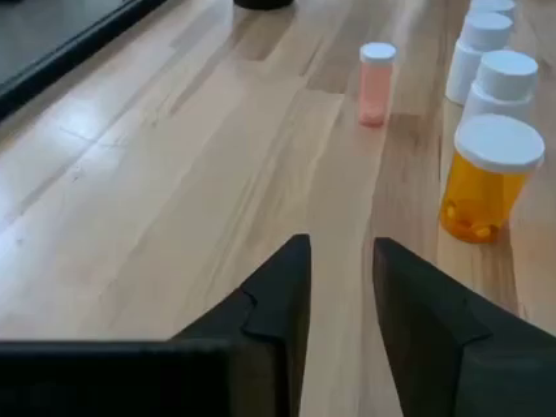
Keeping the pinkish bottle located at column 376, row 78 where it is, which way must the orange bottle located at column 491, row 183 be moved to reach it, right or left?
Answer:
left
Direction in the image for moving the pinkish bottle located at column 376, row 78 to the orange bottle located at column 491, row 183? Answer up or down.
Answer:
down
